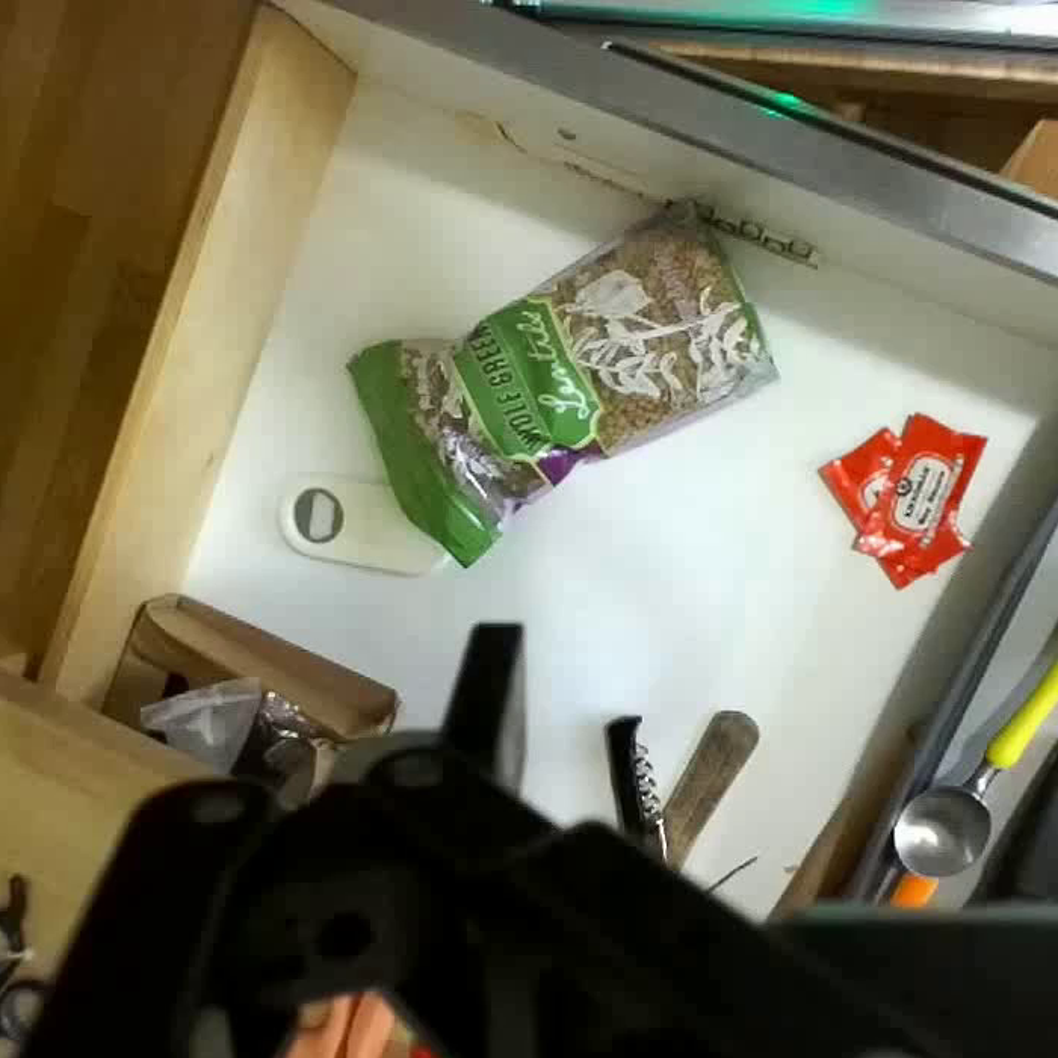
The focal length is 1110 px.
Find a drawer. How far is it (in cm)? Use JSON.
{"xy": [449, 145], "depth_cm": 59.8}
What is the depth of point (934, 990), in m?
0.088
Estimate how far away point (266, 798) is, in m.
0.111
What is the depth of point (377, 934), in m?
0.116
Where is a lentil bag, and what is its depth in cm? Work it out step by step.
Location: (623, 349)
Opposite edges: (387, 471), (743, 294)
Apparent size = √((743 - 387)² + (471 - 294)²) = 398 px
Physical size ≈ 20.6 cm
Depth = focal length · physical size / apparent size = 1110 · 20.6 / 398 = 57.5 cm
